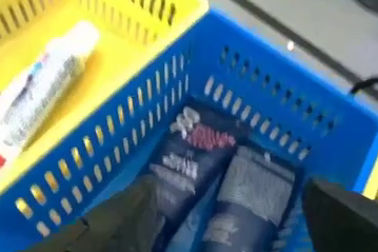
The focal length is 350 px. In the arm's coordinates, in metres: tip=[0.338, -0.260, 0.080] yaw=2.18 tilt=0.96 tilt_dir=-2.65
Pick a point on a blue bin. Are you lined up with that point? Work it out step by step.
Blue bin: pixel (278, 117)
Where the gripper would land if it went straight down: (192, 250)
Offset right in the image: about 0.046 m
Offset up in the image: about 0.071 m
Image right, in the arm's axes = (cos(yaw), sin(yaw)) = (cos(2.18), sin(2.18)) = (-0.572, 0.820)
Image up, in the arm's axes = (-sin(yaw), cos(yaw)) = (-0.820, -0.572)
Move = offset right * image right + offset up * image up = 0.046 * (-0.572, 0.820) + 0.071 * (-0.820, -0.572) = (-0.085, -0.003) m
Target = tip + move = (0.338, -0.260) + (-0.085, -0.003) = (0.253, -0.263) m
Distance to move = sqrt((-0.085)^2 + (-0.003)^2) = 0.085 m
Lined up (within 0.02 m)? 0.085 >= 0.02, so no
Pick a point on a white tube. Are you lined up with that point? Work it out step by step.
White tube: pixel (26, 96)
Where the gripper would land if it went straight down: (192, 250)
Offset right in the image: about -0.091 m
Offset up in the image: about 0.069 m
Image right, in the arm's axes = (cos(yaw), sin(yaw)) = (cos(2.18), sin(2.18)) = (-0.572, 0.820)
Image up, in the arm's axes = (-sin(yaw), cos(yaw)) = (-0.820, -0.572)
Move = offset right * image right + offset up * image up = -0.091 * (-0.572, 0.820) + 0.069 * (-0.820, -0.572) = (-0.005, -0.114) m
Target = tip + move = (0.338, -0.260) + (-0.005, -0.114) = (0.333, -0.374) m
Distance to move = sqrt((-0.005)^2 + (-0.114)^2) = 0.114 m
Lined up (within 0.02 m)? 0.114 >= 0.02, so no
